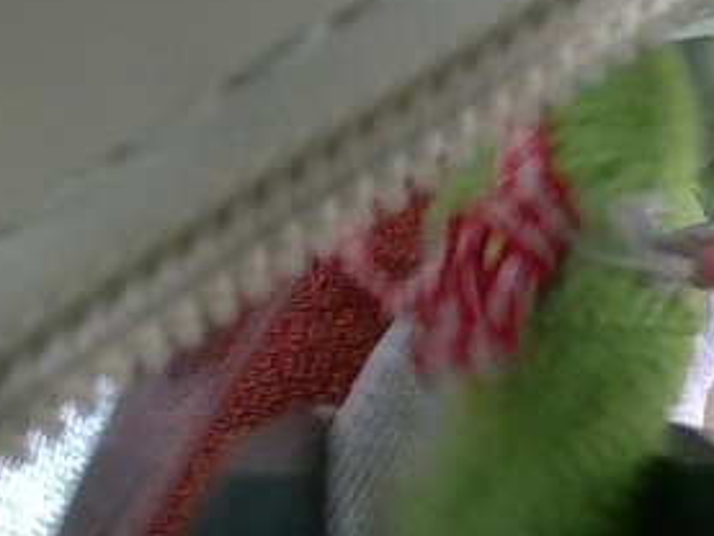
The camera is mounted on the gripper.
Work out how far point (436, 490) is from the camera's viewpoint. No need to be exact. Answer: 3 inches
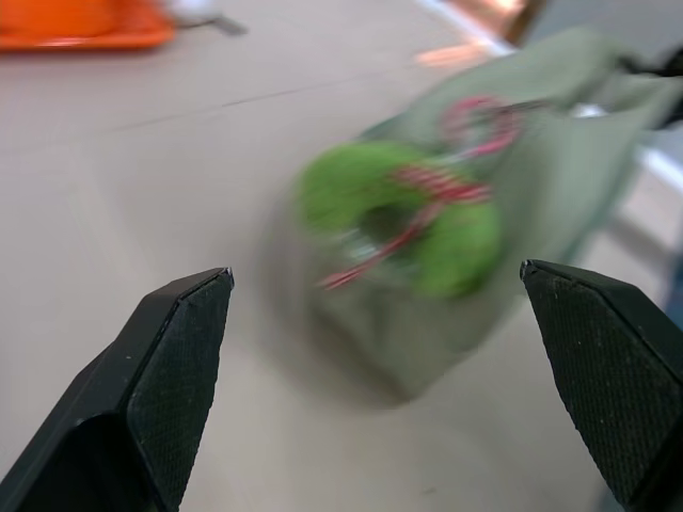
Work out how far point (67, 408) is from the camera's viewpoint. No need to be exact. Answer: 2 inches
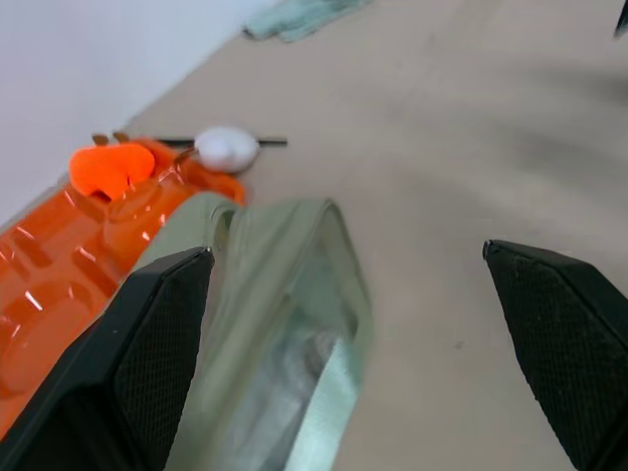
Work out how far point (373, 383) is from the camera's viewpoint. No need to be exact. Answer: 11 inches
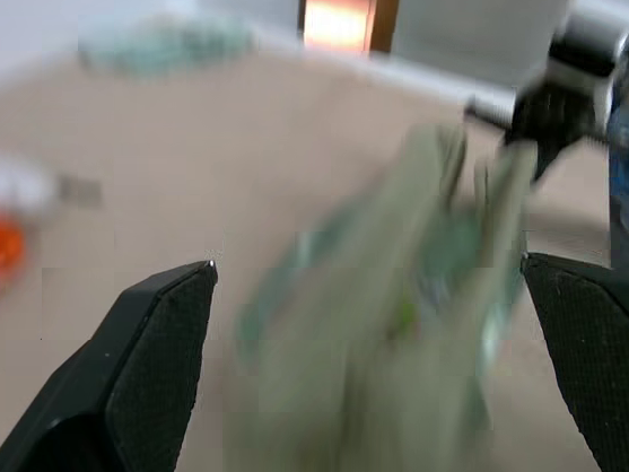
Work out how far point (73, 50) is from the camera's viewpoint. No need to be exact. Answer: 27 inches
